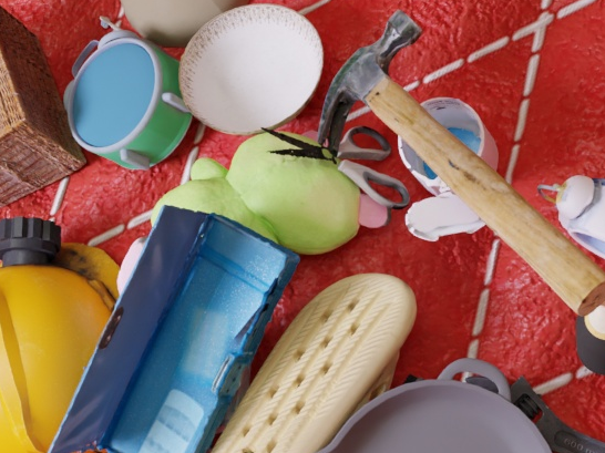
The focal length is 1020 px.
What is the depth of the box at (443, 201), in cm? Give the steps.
Opposite edges: (435, 98), (435, 242)
Actual size: about 12.3 cm
Size in the image = 242 - 98 = 144 px
Depth = focal length * actual size / size in the image = 1020 * 12.3 / 144 = 87.1 cm
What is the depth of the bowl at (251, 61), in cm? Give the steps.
Opposite edges: (179, 67), (323, 67)
Actual size: about 14.1 cm
Size in the image = 323 - 179 = 144 px
Depth = focal length * actual size / size in the image = 1020 * 14.1 / 144 = 99.9 cm
